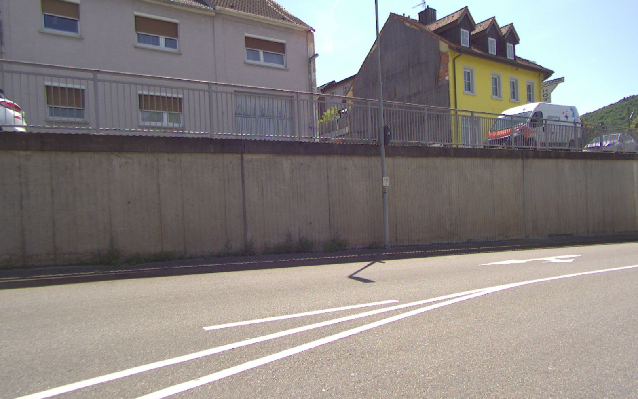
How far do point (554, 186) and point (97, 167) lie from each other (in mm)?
17700

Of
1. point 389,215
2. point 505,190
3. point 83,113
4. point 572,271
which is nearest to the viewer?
point 572,271

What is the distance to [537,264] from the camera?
989 centimetres

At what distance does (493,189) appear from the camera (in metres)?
15.3

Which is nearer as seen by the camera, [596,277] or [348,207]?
[596,277]

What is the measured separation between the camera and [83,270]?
22.7 ft

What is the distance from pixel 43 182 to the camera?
741cm

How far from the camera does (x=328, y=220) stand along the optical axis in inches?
436

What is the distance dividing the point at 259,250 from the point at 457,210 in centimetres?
771

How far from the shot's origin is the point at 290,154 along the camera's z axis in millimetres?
10463

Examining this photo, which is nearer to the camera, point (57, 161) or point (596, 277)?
point (57, 161)

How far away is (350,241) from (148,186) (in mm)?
5709

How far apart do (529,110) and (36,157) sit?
1860cm

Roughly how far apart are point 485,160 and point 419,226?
415cm

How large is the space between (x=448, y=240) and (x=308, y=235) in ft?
18.4

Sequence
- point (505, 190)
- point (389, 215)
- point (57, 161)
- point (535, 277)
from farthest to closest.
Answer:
point (505, 190) > point (389, 215) > point (535, 277) > point (57, 161)

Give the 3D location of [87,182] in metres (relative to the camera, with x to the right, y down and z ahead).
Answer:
(-4.68, -0.33, 7.83)

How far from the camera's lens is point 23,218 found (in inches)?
285

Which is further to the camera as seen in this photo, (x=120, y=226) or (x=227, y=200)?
(x=227, y=200)

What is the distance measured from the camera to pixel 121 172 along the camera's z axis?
26.9 ft

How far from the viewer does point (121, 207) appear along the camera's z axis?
26.8ft

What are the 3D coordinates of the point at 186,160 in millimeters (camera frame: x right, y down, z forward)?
(-3031, -859, 8928)

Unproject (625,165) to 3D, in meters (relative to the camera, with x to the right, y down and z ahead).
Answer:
(16.00, -1.69, 21.56)
